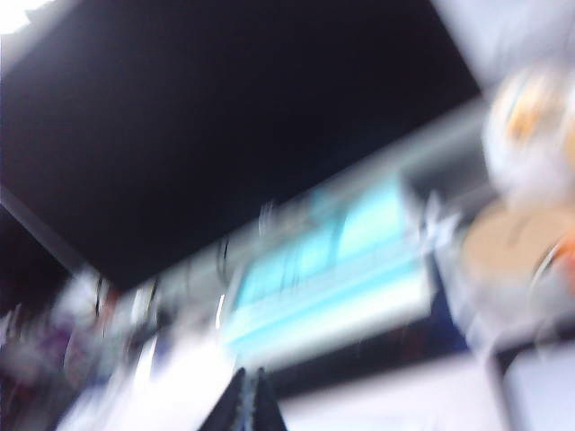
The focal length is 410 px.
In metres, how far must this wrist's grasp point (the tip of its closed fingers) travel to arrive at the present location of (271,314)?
0.38

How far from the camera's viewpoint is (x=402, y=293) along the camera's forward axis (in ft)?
1.33

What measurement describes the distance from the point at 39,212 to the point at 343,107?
0.40m

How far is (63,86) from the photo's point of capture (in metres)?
0.43

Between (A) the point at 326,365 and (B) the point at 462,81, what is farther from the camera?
(A) the point at 326,365

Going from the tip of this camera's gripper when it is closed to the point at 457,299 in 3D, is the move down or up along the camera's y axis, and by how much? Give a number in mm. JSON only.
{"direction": "down", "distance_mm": 43}

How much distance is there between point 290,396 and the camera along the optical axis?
45.7 cm

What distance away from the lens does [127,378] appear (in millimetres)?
788

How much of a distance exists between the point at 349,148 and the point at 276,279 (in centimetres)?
20.9

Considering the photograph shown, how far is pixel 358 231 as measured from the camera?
1.665 ft

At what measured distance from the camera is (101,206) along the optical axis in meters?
0.50

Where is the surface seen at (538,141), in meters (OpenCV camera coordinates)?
(0.223, -0.066, 0.372)

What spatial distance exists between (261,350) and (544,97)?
388 millimetres

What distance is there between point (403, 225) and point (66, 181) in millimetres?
398

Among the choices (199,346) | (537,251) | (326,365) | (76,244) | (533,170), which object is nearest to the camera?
(537,251)

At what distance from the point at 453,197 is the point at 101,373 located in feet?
2.46

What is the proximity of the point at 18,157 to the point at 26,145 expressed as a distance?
0.89 inches

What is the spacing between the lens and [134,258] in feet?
1.73

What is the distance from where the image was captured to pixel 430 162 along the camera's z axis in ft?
1.92

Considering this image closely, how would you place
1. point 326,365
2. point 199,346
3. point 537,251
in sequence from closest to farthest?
1. point 537,251
2. point 326,365
3. point 199,346

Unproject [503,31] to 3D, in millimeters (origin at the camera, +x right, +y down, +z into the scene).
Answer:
(294, -255, 572)

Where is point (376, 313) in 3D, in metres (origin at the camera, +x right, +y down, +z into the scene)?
(0.086, 0.102, 0.418)

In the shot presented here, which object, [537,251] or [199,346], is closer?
[537,251]

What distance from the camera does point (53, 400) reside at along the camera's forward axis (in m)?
0.89

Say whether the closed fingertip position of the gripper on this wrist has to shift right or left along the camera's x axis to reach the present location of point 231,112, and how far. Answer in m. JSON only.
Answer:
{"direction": "left", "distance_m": 0.054}

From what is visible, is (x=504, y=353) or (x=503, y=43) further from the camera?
(x=503, y=43)

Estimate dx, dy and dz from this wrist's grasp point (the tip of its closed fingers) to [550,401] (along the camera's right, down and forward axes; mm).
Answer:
(189, 94, 190)
